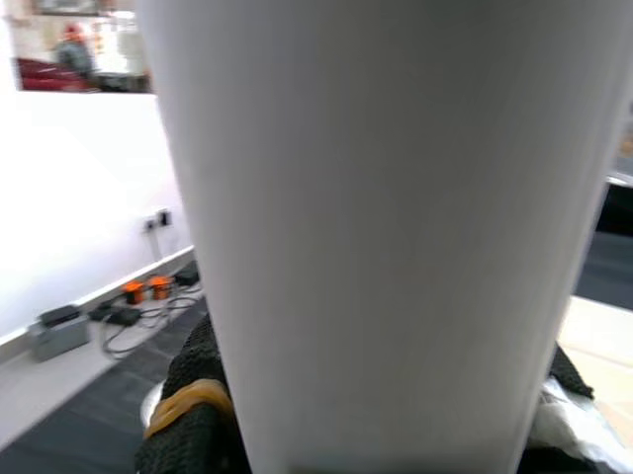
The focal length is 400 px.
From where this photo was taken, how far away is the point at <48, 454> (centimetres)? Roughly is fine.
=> ~27 cm
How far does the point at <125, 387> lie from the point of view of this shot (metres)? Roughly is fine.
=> ~0.34 m
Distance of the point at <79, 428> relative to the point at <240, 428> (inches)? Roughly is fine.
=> ~12 in
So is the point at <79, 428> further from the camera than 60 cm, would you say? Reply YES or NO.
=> NO
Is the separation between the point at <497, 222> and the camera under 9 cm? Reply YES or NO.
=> YES
